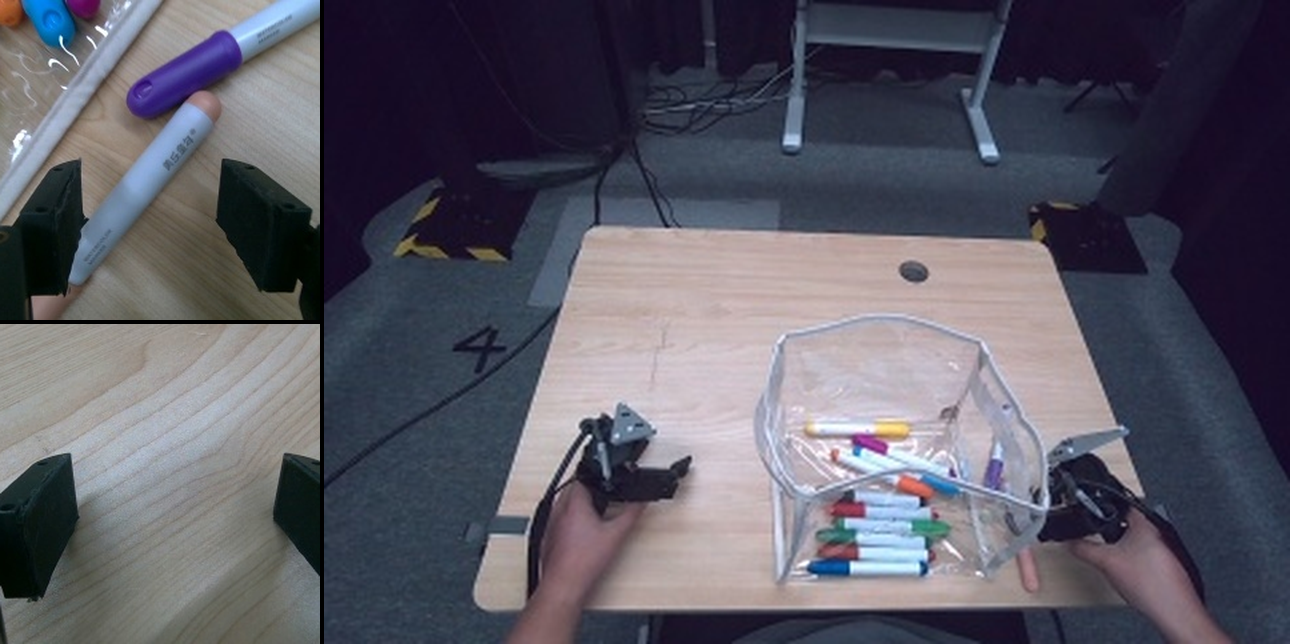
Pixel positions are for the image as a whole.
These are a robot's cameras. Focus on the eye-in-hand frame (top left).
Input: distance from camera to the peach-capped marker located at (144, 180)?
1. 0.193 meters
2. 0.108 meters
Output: 2.
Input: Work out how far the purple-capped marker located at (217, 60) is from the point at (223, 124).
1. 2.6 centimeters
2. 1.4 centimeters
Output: 1.
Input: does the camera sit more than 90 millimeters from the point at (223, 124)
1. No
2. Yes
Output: 2.
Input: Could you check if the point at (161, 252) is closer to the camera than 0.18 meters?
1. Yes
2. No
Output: 1.
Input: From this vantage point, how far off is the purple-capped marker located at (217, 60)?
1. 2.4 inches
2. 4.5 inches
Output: 2.
